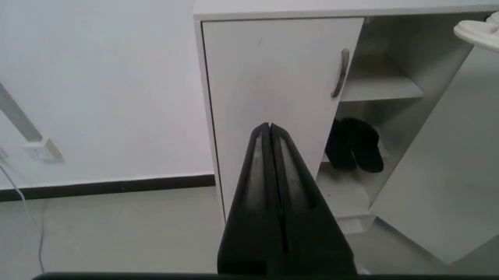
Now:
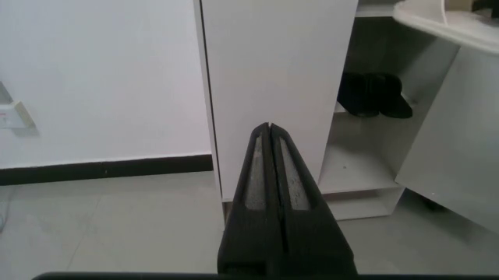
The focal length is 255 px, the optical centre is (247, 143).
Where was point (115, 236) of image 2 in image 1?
[136, 248]
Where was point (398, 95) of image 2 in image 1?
[375, 147]
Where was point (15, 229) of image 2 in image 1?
[53, 240]
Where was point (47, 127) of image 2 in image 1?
[71, 156]
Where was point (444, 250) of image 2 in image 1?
[404, 262]
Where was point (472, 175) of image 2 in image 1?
[425, 219]
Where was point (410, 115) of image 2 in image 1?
[381, 169]
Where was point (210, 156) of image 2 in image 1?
[212, 175]
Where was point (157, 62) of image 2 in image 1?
[168, 108]
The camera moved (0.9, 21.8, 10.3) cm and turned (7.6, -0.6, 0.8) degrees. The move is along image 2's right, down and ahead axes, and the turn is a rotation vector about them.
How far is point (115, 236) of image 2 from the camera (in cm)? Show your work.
Same point in image 1: (136, 248)
Lens distortion: small
Without the rotation = (136, 248) rotated by (-7.6, 0.6, -0.8) degrees = (134, 291)
Disparity in y = 291 - 236 = 55 px
Pixels from centre = 291 - 143 = 148 px
Depth = (focal length × move down - pixels from centre × move ahead) / disparity = (255 × 21.8 - 148 × 10.3) / 55 = (5559 - 1524.4) / 55 = 4034.6 / 55 = 73.4 cm
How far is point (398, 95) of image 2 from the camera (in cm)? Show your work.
Same point in image 1: (375, 147)
Lens distortion: small
Without the rotation = (375, 147) rotated by (-7.6, 0.6, -0.8) degrees = (380, 179)
Disparity in y = 179 - 95 = 84 px
Pixels from centre = 179 - 143 = 36 px
Depth = (focal length × move down - pixels from centre × move ahead) / disparity = (255 × 21.8 - 36 × 10.3) / 84 = (5559 - 370.8) / 84 = 5188.2 / 84 = 61.8 cm
